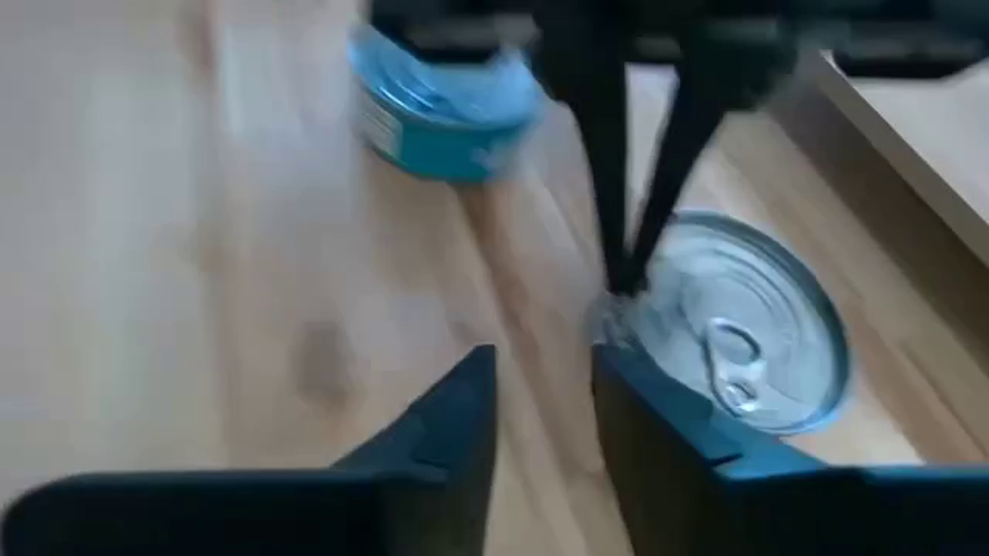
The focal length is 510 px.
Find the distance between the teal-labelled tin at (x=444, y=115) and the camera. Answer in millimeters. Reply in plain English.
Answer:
192mm.
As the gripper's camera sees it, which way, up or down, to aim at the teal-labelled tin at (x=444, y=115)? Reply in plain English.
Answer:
Head up to aim at the teal-labelled tin at (x=444, y=115).
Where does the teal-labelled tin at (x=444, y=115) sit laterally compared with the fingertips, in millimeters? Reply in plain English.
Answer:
34mm to the left.
